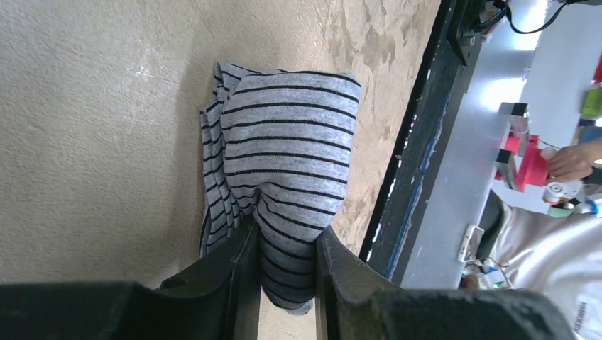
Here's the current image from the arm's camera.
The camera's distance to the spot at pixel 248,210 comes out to 134 mm.
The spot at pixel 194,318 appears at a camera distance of 50 mm.
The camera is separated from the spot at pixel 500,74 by 518 mm.
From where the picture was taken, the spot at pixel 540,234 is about 966 mm away.
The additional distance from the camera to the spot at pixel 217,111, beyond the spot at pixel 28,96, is 43 mm.
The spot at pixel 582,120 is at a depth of 1879 mm.
